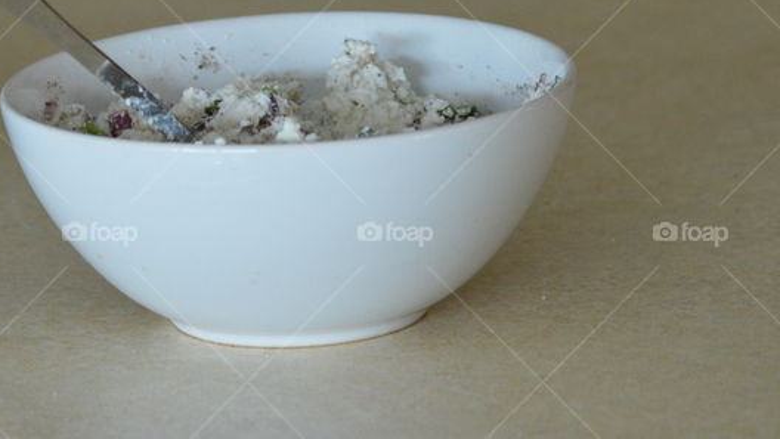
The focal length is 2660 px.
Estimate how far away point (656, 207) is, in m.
0.727
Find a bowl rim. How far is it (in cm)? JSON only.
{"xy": [299, 148], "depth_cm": 61.0}
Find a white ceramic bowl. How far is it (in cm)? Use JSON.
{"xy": [299, 195], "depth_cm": 61.5}
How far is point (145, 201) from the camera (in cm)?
62.6
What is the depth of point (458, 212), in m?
0.629
